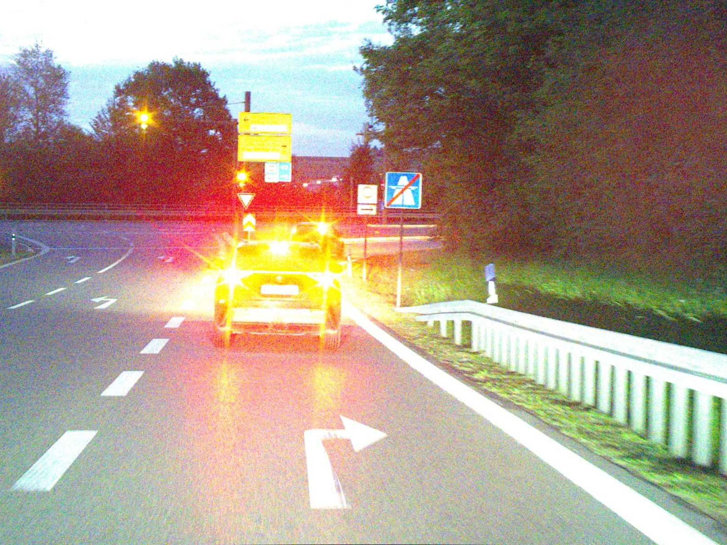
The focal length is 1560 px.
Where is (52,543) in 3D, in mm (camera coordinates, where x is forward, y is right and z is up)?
(8018, -1602, -1387)

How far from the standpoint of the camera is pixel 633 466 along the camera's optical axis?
11112 mm

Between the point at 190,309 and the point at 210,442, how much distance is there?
21278mm

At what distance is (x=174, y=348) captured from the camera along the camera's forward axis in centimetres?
2268

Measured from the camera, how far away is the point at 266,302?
70.5 ft

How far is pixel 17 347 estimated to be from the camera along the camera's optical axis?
73.8ft

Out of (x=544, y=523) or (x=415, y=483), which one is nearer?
(x=544, y=523)

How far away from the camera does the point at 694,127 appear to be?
836 inches

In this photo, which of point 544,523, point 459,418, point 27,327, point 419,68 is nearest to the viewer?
point 544,523

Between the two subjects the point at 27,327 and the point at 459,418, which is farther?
the point at 27,327

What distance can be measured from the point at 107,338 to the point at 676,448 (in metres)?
13.2

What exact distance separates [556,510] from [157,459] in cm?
325

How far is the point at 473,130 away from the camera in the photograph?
48.3 meters

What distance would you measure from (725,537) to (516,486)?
2085 millimetres

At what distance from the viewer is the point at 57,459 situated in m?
11.1

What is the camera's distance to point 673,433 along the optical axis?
42.8ft

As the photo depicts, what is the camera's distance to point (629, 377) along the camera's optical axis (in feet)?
46.9

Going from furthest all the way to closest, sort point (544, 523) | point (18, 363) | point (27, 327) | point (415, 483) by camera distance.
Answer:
point (27, 327), point (18, 363), point (415, 483), point (544, 523)

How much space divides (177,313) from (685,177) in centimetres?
1173

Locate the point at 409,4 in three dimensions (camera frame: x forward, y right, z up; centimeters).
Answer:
(4289, 127, 734)

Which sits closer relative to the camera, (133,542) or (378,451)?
(133,542)

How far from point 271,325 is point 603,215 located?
10.1 metres

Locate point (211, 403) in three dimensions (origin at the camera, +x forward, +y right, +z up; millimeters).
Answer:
(15079, -1470, -1266)
